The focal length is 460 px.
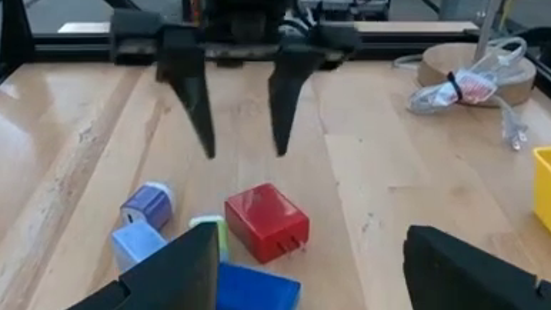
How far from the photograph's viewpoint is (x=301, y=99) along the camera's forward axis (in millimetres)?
585

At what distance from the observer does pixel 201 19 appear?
337 millimetres

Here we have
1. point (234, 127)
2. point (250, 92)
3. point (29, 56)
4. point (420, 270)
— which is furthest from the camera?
point (29, 56)

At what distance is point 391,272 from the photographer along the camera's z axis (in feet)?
1.14

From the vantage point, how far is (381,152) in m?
0.49

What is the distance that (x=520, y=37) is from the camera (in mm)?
670

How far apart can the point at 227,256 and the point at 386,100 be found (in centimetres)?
32.9

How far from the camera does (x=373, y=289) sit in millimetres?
333

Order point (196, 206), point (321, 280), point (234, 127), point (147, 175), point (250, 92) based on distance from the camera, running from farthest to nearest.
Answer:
point (250, 92) > point (234, 127) > point (147, 175) > point (196, 206) > point (321, 280)

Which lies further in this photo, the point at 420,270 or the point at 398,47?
the point at 398,47

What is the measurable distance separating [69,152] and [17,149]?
2.18 inches

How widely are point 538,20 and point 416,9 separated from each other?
86.6 cm

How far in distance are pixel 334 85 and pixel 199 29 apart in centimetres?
32.0

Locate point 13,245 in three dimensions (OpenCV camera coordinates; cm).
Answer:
(-21.0, 7.2, 36.2)

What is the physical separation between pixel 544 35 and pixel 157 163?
58.5cm

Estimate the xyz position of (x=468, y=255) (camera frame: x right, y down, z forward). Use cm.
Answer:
(3.6, 1.8, 8.5)

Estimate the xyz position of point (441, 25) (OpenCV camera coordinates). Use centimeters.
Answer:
(28.2, -22.1, 79.1)

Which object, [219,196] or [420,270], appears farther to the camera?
[219,196]

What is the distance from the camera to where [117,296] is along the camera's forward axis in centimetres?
6.8

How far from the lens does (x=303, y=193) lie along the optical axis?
0.42 m

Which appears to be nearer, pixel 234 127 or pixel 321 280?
pixel 321 280

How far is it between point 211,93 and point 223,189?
0.20m

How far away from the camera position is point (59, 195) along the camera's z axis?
41.4cm
